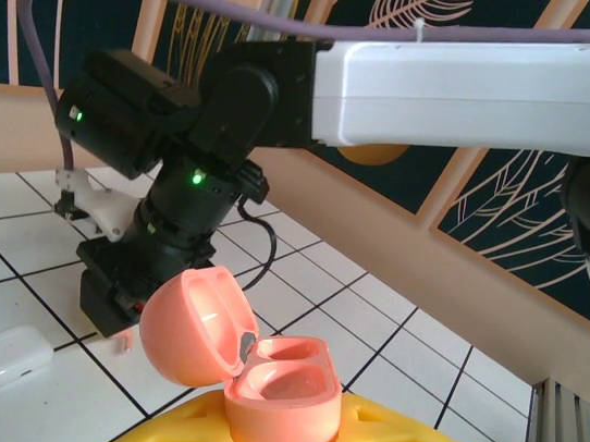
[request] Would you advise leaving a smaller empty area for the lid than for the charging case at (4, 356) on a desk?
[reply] yes
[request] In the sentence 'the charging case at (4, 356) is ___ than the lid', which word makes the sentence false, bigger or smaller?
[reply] smaller
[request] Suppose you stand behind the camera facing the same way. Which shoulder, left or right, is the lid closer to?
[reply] left
